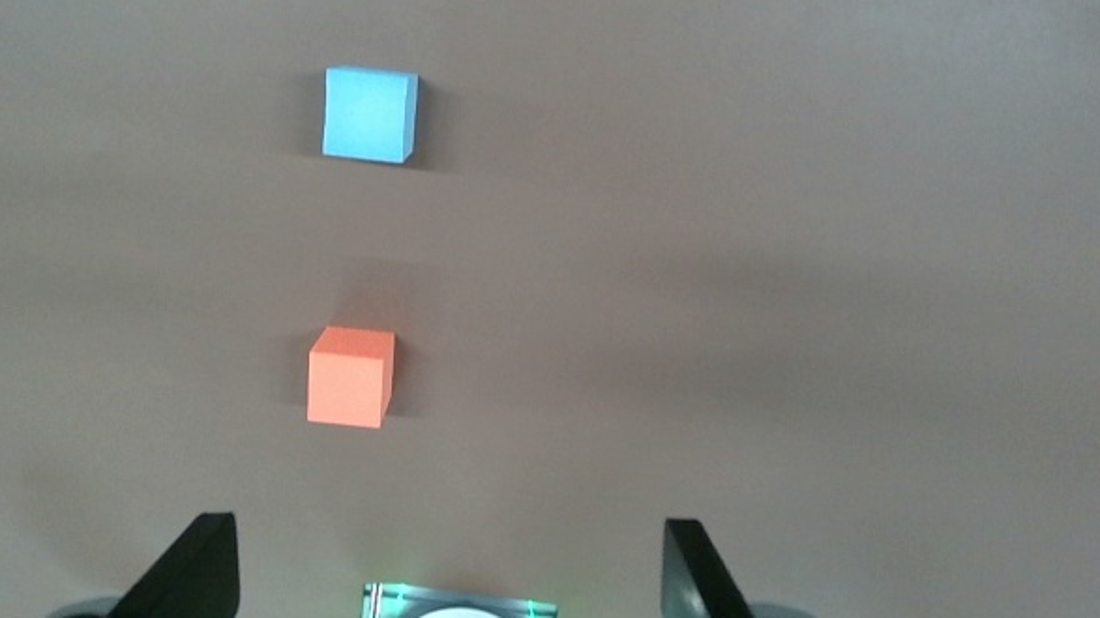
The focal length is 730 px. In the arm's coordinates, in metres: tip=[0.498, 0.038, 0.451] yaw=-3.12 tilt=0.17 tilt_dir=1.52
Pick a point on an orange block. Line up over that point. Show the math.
Orange block: pixel (353, 360)
Spot straight below the gripper: (492, 188)
Gap right in the picture ≈ -0.114 m
Gap up in the picture ≈ -0.130 m
Picture right, in the arm's axes = (cos(yaw), sin(yaw)) = (cos(-3.12), sin(-3.12)) = (-1.000, -0.022)
Picture up, in the arm's axes = (-sin(yaw), cos(yaw)) = (0.022, -1.000)
Move = gap right × picture right + gap up × picture up = -0.114 × (-1.000, -0.022) + (-0.130) × (0.022, -1.000) = (0.111, 0.133) m
Goal = tip + move = (0.498, 0.038) + (0.111, 0.133) = (0.609, 0.171) m
Distance to move = √(0.111² + 0.133²) = 0.173 m
Lined up already (within 0.02 m)? 0.173 ≥ 0.02, so no
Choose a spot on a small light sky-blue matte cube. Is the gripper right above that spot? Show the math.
Small light sky-blue matte cube: pixel (370, 100)
Spot straight below the gripper: (492, 188)
Gap right in the picture ≈ -0.085 m
Gap up in the picture ≈ 0.076 m
Picture right, in the arm's axes = (cos(yaw), sin(yaw)) = (cos(-3.12), sin(-3.12)) = (-1.000, -0.022)
Picture up, in the arm's axes = (-sin(yaw), cos(yaw)) = (0.022, -1.000)
Move = gap right × picture right + gap up × picture up = -0.085 × (-1.000, -0.022) + 0.076 × (0.022, -1.000) = (0.087, -0.074) m
Goal = tip + move = (0.498, 0.038) + (0.087, -0.074) = (0.585, -0.036) m
Distance to move = √(0.087² + (-0.074)²) = 0.114 m
Lined up (within 0.02 m)? 0.114 ≥ 0.02, so no
